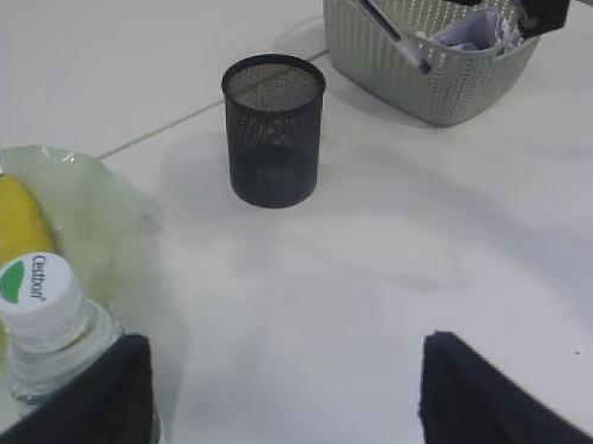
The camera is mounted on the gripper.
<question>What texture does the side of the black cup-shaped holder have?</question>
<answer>A fine mesh</answer>
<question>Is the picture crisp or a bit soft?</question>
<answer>It is a bit soft, with fine details slightly blurred.</answer>
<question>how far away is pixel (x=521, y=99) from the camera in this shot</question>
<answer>approximately 64.4 centimeters</answer>
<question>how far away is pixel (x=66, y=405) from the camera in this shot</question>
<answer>approximately 8.8 centimeters</answer>
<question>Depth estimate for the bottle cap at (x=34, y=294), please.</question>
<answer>approximately 22.5 centimeters</answer>
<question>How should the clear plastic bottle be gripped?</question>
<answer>Hold it gently around its sides so the thin plastic doesn't get crushed.</answer>
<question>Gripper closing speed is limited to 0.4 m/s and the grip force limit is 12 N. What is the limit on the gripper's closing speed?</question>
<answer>The gripper's closing speed is limited to 0.4 m/s.</answer>
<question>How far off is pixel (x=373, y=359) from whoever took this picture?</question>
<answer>approximately 41.4 centimeters</answer>
